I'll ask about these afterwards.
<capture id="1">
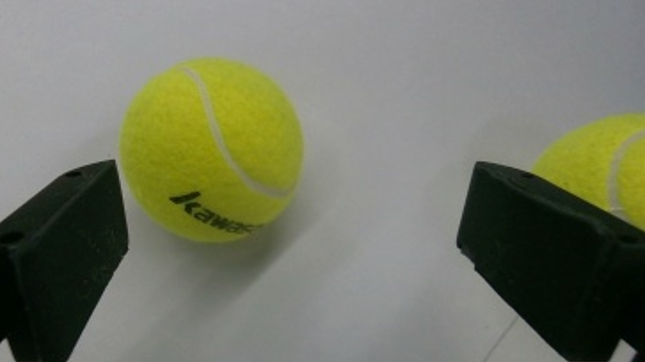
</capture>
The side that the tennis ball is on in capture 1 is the left.
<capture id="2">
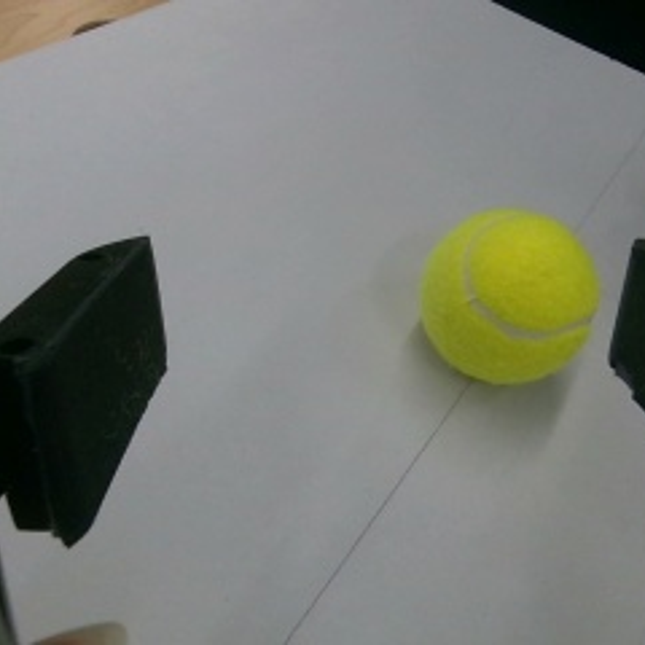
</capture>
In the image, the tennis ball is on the right.
